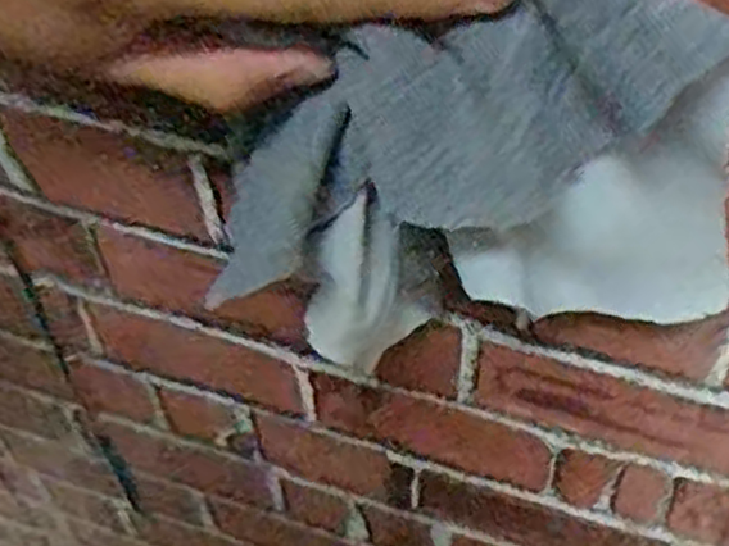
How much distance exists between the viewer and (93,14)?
0.21 metres

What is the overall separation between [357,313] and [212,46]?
0.08m

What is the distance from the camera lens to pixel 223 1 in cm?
20.1

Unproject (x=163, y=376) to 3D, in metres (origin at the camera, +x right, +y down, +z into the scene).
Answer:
(-0.082, 0.044, 0.406)

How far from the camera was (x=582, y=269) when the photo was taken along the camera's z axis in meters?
0.24

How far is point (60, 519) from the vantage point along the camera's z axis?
1.993ft

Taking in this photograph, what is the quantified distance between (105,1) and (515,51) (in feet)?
0.29

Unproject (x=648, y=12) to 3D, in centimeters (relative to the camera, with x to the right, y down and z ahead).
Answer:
(5.9, -5.4, 17.9)

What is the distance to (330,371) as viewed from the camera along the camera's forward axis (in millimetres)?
352

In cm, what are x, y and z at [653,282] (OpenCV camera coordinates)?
(7.9, 0.3, 23.9)

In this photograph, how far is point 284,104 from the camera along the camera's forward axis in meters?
0.23

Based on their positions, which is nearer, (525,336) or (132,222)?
(525,336)

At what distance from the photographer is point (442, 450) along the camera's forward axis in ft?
1.19

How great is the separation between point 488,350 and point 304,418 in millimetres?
111

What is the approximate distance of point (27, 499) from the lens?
60.2 cm

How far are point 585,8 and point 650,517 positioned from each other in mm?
221

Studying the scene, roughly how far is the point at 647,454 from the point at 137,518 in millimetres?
335

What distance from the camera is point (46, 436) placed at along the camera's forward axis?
51.6 cm

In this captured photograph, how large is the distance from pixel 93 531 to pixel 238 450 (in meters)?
0.21
